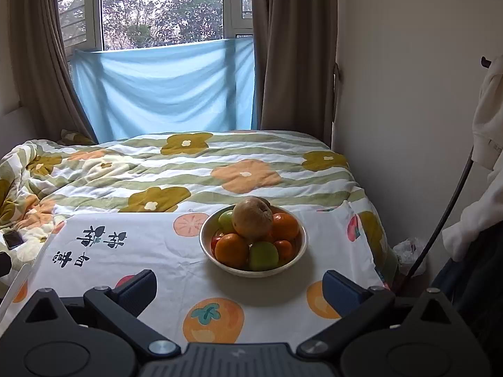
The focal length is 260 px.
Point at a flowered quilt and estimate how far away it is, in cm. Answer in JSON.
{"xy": [43, 183], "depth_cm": 104.7}
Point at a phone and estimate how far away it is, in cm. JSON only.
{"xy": [15, 236], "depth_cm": 79.6}
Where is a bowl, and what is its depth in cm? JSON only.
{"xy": [209, 227], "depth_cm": 51.8}
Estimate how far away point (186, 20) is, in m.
1.37
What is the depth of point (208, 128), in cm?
179.6
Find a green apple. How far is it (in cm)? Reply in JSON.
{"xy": [264, 255], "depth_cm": 42.3}
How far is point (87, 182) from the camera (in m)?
1.12
